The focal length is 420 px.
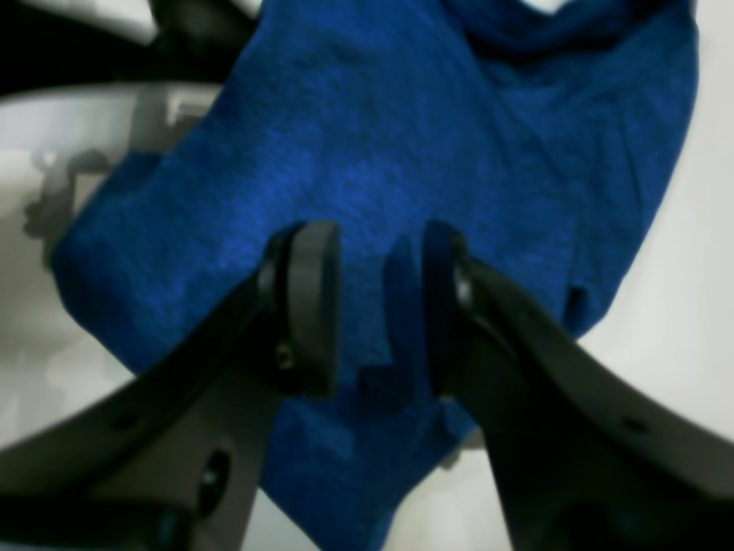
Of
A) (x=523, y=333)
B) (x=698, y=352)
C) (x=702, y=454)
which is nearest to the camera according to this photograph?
(x=702, y=454)

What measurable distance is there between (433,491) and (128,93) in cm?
20.9

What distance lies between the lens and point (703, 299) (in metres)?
0.167

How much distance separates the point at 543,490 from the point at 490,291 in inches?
1.45

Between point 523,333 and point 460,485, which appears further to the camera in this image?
point 460,485

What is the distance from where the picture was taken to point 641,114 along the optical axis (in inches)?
6.71

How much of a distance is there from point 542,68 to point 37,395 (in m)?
0.253

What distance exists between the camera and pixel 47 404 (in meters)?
0.180

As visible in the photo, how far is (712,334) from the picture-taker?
166 millimetres

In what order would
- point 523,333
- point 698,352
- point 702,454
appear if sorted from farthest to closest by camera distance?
point 698,352
point 523,333
point 702,454

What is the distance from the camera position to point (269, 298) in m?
0.087

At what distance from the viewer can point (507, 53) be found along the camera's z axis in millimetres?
179

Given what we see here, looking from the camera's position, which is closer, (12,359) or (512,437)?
(512,437)

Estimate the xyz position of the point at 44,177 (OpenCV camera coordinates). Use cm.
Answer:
(-13.4, -4.1, 18.5)

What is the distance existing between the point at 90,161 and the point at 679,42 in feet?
0.845

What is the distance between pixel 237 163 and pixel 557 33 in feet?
0.484

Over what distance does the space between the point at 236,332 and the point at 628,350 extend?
0.162m

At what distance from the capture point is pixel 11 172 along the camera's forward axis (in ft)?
0.609

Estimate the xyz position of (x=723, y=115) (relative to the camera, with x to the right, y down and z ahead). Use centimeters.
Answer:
(15.8, -7.1, 17.2)

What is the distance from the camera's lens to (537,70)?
0.180 metres

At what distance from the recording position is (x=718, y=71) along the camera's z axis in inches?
6.82

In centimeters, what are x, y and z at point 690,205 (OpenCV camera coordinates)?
(14.0, -3.0, 17.0)

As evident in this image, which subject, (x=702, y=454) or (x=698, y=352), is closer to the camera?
(x=702, y=454)
